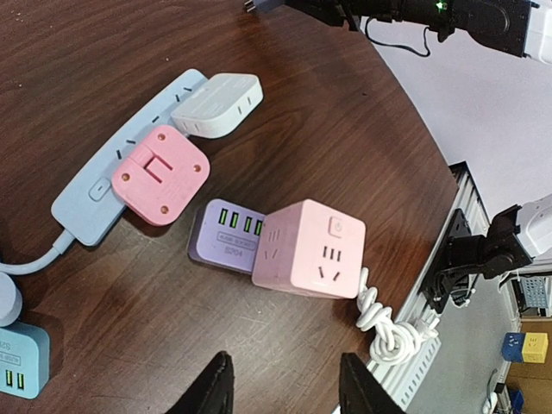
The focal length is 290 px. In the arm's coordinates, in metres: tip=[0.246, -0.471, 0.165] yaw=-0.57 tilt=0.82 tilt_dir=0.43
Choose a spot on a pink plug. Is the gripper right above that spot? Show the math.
Pink plug: pixel (311, 243)
Going straight down, the gripper lands at: (191, 316)
Gap right in the picture ~ 0.056 m
Gap up in the picture ~ 0.056 m
Picture right, in the arm's axes = (cos(yaw), sin(yaw)) = (cos(-0.57), sin(-0.57)) = (0.842, -0.540)
Picture up, in the arm's axes = (-sin(yaw), cos(yaw)) = (0.540, 0.842)
Move = gap right * picture right + gap up * picture up = 0.056 * (0.842, -0.540) + 0.056 * (0.540, 0.842) = (0.077, 0.017) m
New position = tip + move = (0.246, -0.471) + (0.077, 0.017) = (0.323, -0.454) m
Length of the move = sqrt(0.077**2 + 0.017**2) = 0.079 m
Lined up (within 0.02 m)? 0.079 >= 0.02, so no
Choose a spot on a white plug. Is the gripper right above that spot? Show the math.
White plug: pixel (227, 98)
Going straight down, the gripper lands at: (191, 316)
Gap right in the picture ~ -0.003 m
Gap up in the picture ~ 0.160 m
Picture right, in the arm's axes = (cos(yaw), sin(yaw)) = (cos(-0.57), sin(-0.57)) = (0.842, -0.540)
Picture up, in the arm's axes = (-sin(yaw), cos(yaw)) = (0.540, 0.842)
Move = gap right * picture right + gap up * picture up = -0.003 * (0.842, -0.540) + 0.160 * (0.540, 0.842) = (0.084, 0.136) m
New position = tip + move = (0.246, -0.471) + (0.084, 0.136) = (0.330, -0.335) m
Length of the move = sqrt(0.084**2 + 0.136**2) = 0.160 m
Lined up (within 0.02 m)? 0.160 >= 0.02, so no
